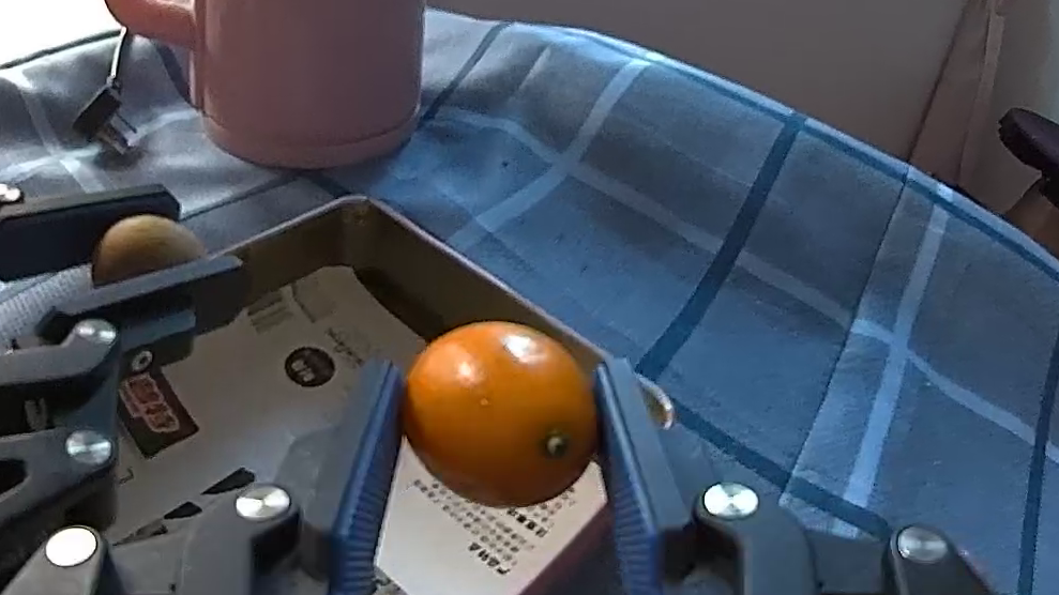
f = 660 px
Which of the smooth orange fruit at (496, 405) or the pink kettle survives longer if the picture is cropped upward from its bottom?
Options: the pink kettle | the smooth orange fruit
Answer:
the pink kettle
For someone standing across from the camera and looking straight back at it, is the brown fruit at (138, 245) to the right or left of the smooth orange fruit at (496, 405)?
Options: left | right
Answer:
right
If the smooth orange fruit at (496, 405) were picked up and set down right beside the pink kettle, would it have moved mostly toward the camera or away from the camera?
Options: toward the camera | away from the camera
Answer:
away from the camera
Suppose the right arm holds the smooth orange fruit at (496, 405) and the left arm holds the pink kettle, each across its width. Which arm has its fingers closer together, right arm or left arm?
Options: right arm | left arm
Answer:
right arm
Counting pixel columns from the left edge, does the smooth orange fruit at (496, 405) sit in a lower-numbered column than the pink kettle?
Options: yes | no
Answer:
no
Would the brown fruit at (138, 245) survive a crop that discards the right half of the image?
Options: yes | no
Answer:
yes
